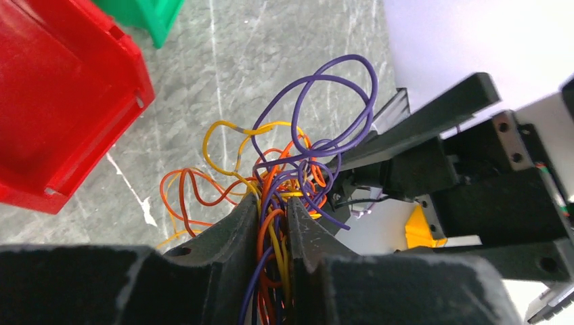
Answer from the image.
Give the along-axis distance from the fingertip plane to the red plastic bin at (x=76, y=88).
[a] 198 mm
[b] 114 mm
b
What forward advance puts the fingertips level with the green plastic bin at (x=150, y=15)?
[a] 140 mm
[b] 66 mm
a
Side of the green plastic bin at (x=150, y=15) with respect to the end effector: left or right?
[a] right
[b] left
b
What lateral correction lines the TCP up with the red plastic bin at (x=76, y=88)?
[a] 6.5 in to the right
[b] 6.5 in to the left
b
